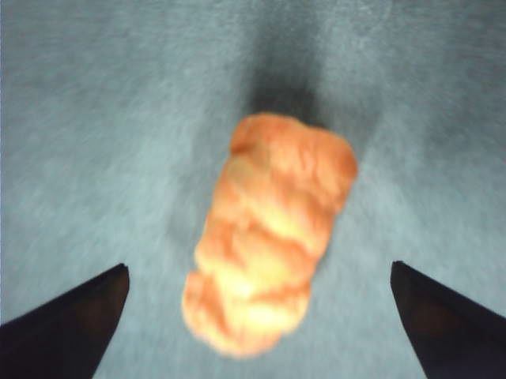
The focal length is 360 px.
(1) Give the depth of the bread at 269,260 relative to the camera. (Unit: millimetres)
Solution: roughly 143 millimetres
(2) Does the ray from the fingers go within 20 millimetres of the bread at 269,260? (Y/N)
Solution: Y
